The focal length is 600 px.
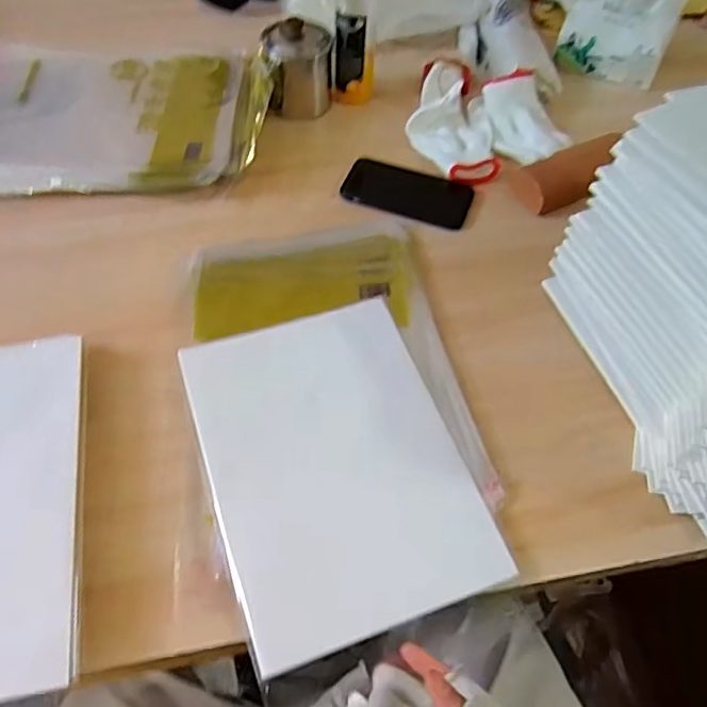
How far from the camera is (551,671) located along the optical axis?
54.3cm

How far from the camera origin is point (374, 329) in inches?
23.24

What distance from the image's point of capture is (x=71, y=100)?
2.449 feet

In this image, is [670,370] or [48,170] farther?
[48,170]

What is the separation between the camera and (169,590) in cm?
46.2

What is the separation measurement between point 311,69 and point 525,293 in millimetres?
392

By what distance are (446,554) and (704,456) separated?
226 millimetres

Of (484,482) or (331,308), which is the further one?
(331,308)

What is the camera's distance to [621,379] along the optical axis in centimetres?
56.3

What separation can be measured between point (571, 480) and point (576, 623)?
0.816 m

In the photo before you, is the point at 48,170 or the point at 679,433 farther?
the point at 48,170

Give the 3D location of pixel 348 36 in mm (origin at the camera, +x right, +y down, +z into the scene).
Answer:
(-6, -382, 729)

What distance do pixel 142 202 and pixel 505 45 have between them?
508 mm

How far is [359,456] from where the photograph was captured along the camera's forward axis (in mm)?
569

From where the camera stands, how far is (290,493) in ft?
1.841

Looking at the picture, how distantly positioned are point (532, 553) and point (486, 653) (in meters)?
0.127

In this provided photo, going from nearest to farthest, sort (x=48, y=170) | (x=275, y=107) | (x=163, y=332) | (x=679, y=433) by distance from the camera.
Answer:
1. (x=679, y=433)
2. (x=163, y=332)
3. (x=48, y=170)
4. (x=275, y=107)

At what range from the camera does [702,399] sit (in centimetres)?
47.0

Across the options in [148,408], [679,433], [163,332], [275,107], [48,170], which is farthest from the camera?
[275,107]

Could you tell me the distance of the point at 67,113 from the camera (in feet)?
2.417

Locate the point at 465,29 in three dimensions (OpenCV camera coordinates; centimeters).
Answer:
(15.8, -45.6, 84.9)

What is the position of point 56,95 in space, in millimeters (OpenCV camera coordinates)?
(-369, -322, 752)

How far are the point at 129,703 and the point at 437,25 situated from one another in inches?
35.83
